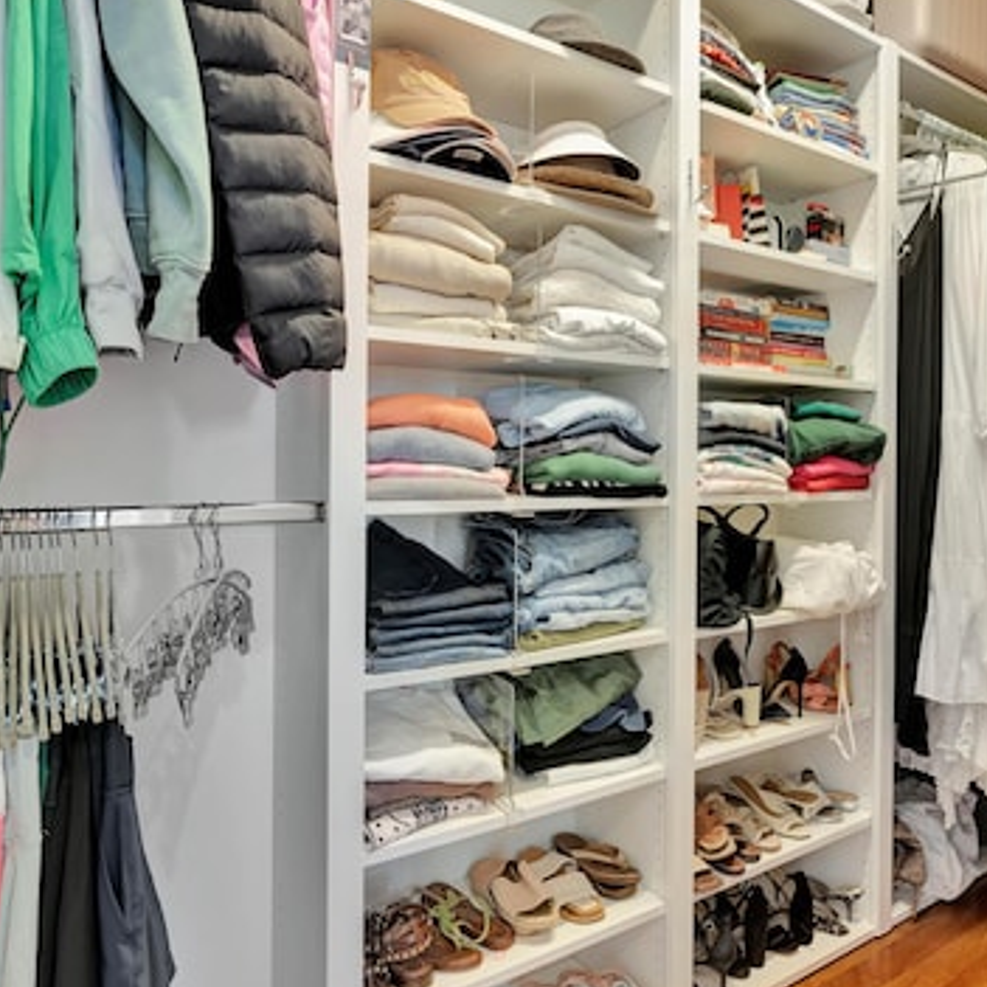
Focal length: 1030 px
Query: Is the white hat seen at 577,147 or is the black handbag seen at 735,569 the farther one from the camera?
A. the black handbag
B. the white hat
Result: A
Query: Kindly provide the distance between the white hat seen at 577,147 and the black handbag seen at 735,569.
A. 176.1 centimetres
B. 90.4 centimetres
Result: B
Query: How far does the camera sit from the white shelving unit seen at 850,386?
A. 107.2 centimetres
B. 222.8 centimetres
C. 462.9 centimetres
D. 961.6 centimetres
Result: B
